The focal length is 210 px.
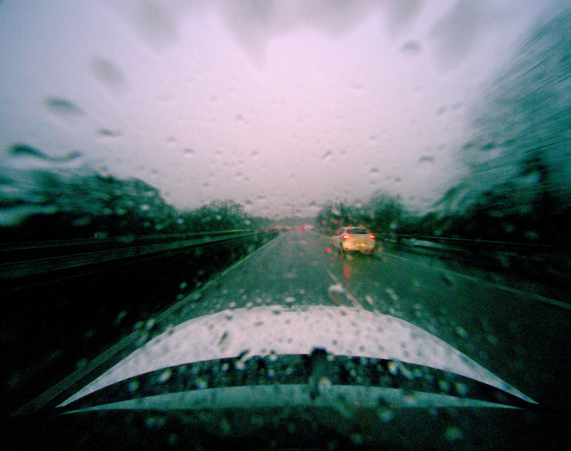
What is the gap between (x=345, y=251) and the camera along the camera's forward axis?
10.2 meters

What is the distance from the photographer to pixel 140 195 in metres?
29.1

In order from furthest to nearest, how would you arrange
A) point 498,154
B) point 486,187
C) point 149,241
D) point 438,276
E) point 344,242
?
point 486,187 > point 498,154 > point 344,242 > point 438,276 > point 149,241

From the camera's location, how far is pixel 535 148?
416 inches

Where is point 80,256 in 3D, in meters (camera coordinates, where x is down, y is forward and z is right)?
(0.58, 3.91, -3.82)

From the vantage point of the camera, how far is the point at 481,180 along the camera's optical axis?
14875mm

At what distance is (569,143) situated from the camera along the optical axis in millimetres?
11277

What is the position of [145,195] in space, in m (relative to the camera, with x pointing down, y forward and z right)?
(-4.08, 30.99, -20.89)

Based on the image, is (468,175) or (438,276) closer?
(438,276)

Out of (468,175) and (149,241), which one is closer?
(149,241)

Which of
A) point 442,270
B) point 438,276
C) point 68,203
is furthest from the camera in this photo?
point 68,203

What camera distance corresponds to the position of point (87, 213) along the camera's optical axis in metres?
21.1

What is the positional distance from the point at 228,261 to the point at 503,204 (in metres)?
16.4

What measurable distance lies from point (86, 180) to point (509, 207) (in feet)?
110

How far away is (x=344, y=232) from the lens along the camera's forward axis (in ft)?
33.5

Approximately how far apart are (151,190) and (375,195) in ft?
116

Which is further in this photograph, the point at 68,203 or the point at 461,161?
the point at 68,203

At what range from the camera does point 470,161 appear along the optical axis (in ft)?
47.7

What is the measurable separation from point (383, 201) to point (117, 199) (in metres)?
36.4

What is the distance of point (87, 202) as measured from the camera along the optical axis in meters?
20.9

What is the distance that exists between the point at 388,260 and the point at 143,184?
34127mm

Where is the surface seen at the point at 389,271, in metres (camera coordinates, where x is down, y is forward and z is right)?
(2.10, 9.70, 4.53)

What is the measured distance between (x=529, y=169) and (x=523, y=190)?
4.24ft
